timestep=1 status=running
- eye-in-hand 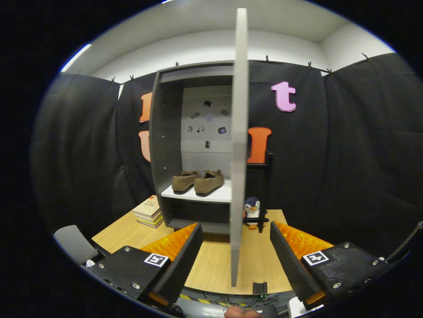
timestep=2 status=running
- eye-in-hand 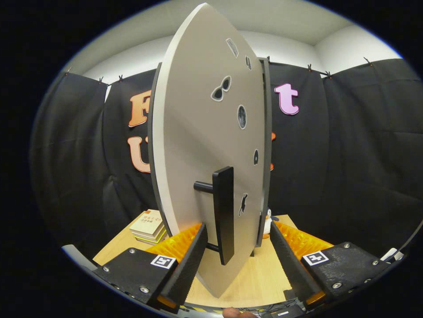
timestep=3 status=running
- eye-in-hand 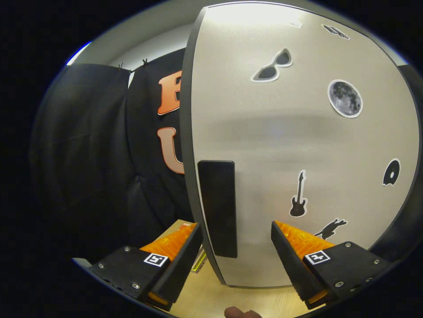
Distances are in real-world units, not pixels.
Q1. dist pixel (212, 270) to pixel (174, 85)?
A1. 41.8 inches

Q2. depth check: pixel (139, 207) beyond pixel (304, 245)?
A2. Yes

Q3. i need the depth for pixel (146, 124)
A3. 34.4 inches

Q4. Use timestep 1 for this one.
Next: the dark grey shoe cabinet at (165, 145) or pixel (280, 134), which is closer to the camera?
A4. The dark grey shoe cabinet at (165, 145)

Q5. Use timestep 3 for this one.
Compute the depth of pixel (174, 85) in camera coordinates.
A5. 29.2 inches

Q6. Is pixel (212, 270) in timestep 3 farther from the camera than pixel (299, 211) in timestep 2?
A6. No

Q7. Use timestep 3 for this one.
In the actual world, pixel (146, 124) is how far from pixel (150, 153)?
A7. 8.7 inches

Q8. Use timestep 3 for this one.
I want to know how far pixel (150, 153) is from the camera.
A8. 35.5 inches

